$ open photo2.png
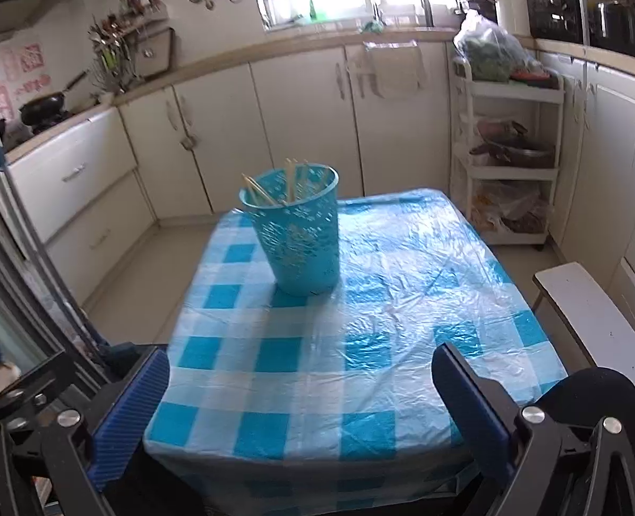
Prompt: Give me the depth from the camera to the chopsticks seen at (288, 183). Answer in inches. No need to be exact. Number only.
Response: 18

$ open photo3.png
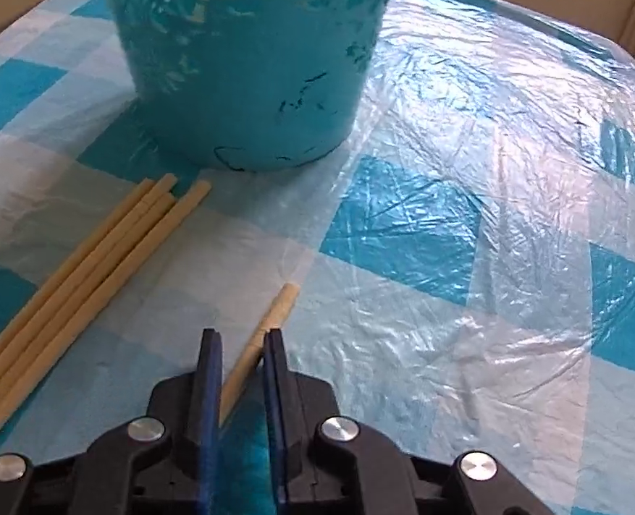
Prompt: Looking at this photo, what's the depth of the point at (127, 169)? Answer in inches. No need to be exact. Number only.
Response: 6

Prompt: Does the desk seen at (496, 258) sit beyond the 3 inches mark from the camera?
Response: yes

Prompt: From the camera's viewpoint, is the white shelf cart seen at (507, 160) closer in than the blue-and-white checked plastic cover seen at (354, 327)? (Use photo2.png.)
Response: no

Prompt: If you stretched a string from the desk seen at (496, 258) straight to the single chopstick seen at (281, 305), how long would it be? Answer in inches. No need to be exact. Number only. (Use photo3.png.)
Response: 3

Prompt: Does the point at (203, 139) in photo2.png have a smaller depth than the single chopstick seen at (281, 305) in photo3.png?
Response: no

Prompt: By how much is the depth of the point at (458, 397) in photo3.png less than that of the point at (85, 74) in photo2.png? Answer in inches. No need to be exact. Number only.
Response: 36

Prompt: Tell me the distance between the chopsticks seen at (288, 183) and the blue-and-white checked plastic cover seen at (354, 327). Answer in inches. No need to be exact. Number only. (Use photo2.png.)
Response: 9

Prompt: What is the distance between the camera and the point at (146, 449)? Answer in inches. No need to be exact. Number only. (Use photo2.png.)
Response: 11

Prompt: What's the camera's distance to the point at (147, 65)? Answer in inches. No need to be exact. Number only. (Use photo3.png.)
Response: 5

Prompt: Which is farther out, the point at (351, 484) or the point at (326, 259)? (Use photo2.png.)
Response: point at (326, 259)

